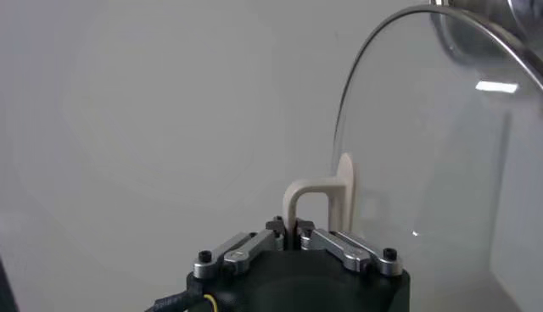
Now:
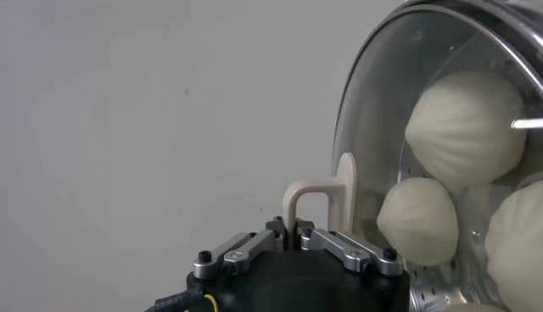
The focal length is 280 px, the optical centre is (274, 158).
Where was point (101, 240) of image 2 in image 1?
[191, 77]
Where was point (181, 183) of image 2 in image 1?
[259, 14]
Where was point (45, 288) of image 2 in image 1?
[152, 122]
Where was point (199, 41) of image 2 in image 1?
out of view
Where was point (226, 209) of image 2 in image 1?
[302, 38]
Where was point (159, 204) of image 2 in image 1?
[238, 38]
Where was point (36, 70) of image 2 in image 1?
out of view
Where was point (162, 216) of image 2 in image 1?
[242, 50]
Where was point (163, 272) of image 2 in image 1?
[245, 105]
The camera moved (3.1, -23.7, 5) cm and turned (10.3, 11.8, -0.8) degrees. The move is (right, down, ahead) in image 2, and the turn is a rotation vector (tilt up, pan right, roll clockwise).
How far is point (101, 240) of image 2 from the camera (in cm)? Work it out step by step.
Match in image 1: (191, 77)
Lens distortion: small
Corrected for the turn = (191, 77) rotated by (-10.3, -11.8, 0.8) degrees = (128, 123)
Shift in y = 123 - 240 = -117 px
Pixels from centre = 123 - 158 = -35 px
Depth = (focal length * move down - pixels from centre * move ahead) / shift = (280 * (-23.7) - (-35) * 5) / (-117) = (-6636 - (-175)) / (-117) = -6461 / (-117) = 55.2 cm
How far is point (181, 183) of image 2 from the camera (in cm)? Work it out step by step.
Match in image 1: (259, 14)
Lens distortion: small
Corrected for the turn = (259, 14) rotated by (-10.3, -11.8, 0.8) degrees = (204, 69)
Shift in y = 69 - 183 = -114 px
Pixels from centre = 69 - 158 = -89 px
Depth = (focal length * move down - pixels from centre * move ahead) / shift = (280 * (-23.7) - (-89) * 5) / (-114) = (-6636 - (-445)) / (-114) = -6191 / (-114) = 54.3 cm
